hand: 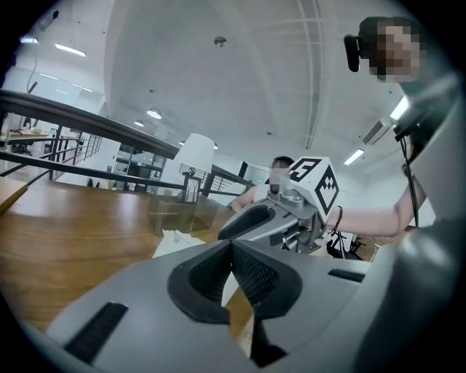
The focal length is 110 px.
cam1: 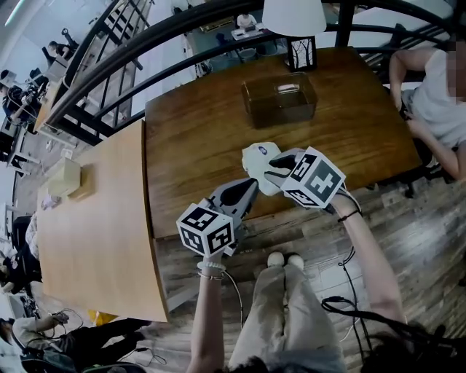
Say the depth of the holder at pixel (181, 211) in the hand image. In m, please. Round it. 0.3
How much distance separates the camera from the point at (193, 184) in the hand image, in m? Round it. 0.6
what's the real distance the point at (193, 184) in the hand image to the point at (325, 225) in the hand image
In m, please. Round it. 0.6
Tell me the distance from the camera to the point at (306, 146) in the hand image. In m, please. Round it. 3.8
